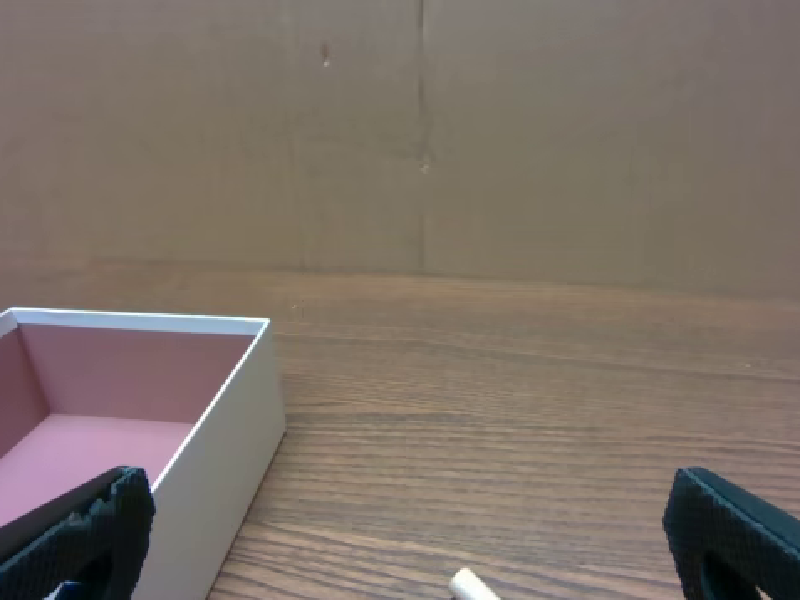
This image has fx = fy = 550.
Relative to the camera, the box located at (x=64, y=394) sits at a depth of 40.4 cm.
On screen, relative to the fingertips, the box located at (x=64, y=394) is higher.
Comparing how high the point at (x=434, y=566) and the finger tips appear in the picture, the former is lower.
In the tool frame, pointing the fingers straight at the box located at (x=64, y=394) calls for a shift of 25.4 cm left and 16.1 cm down.
